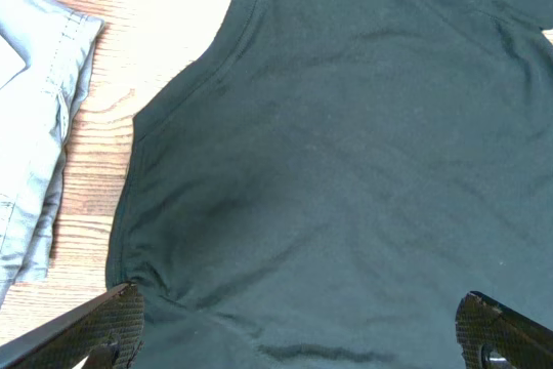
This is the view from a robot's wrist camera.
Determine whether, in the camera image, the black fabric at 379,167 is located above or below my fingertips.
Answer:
above
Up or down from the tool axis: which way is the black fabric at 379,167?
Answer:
down
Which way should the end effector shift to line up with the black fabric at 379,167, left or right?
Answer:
right
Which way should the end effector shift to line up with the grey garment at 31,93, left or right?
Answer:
left
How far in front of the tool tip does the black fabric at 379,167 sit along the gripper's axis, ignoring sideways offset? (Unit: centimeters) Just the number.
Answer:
25.0
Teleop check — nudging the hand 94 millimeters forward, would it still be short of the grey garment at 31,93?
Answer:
yes
